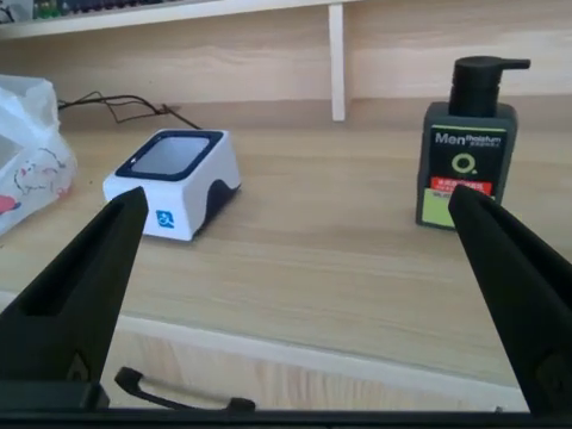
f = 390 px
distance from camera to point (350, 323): 26.9 cm
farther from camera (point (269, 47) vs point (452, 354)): Point (269, 47)
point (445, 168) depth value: 31.1 cm
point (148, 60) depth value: 73.5 cm
